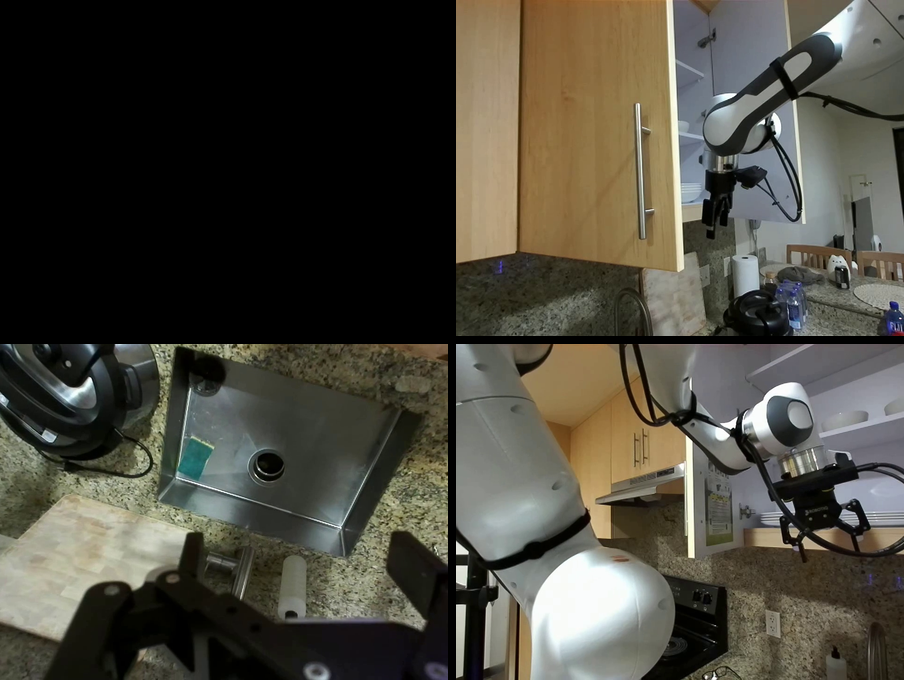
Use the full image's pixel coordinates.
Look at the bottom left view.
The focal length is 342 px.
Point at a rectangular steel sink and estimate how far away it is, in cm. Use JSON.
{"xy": [316, 432], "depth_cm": 86.5}
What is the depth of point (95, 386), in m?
0.513
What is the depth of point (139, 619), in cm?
11.0
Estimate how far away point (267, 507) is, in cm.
100.1
